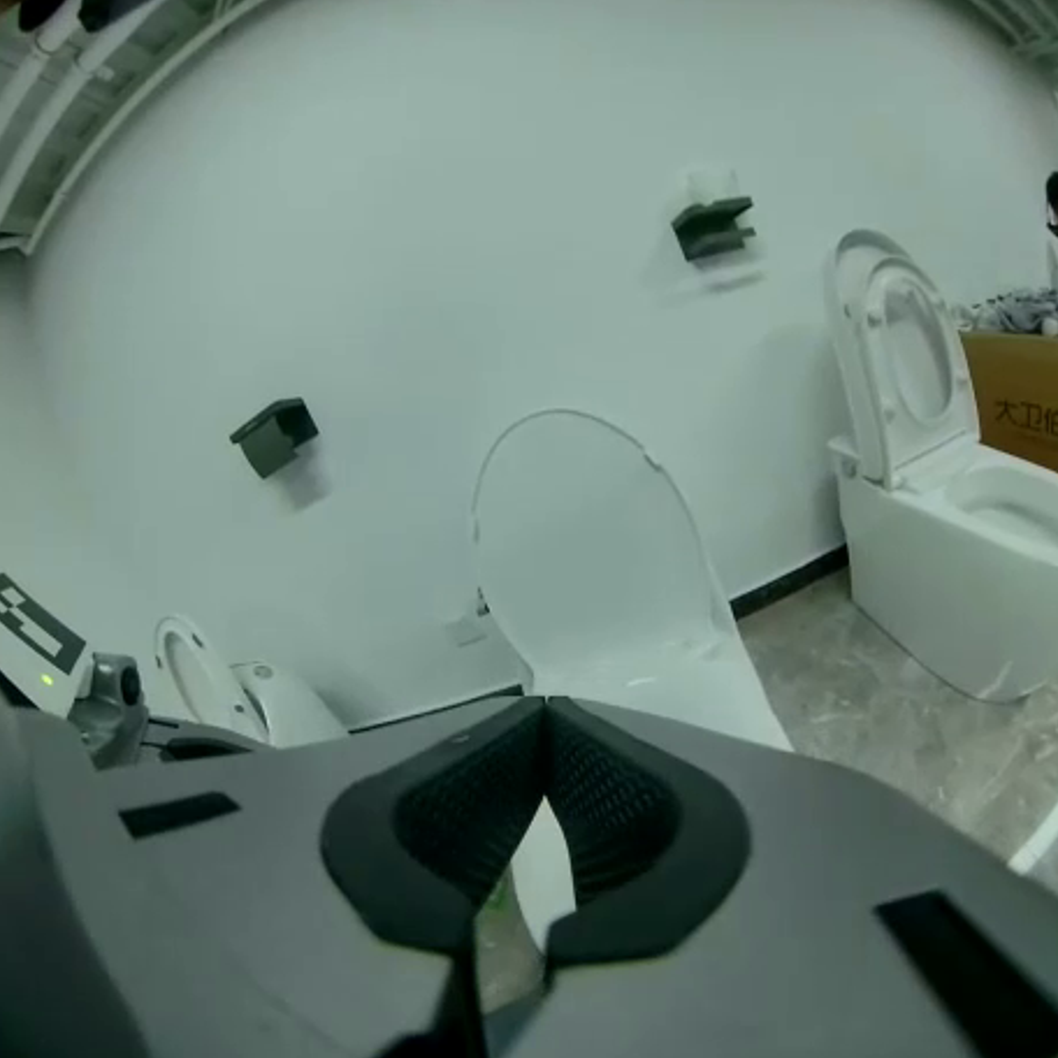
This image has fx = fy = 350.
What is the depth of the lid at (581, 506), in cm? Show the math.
Actual span ≈ 39.8 cm
Edges: (564, 412), (610, 656)
Span in pixels = √((610 - 564)² + (656 - 412)²) = 248 px
Distance from the camera = focal length · actual span / span in pixels = 350 · 39.8 / 248 = 56.2 cm
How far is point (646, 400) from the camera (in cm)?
78.2
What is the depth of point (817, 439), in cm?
83.4
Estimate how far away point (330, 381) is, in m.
0.718
